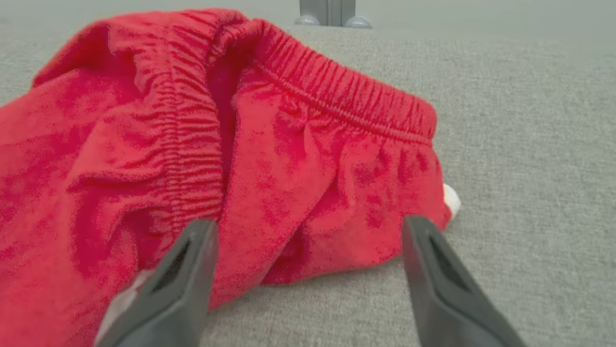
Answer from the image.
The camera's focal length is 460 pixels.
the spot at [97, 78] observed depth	0.152 meters.
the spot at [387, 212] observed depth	0.160 meters.
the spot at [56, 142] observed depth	0.136 meters.
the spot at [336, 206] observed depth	0.154 meters.
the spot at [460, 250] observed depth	0.172 meters.
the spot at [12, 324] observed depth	0.114 meters.
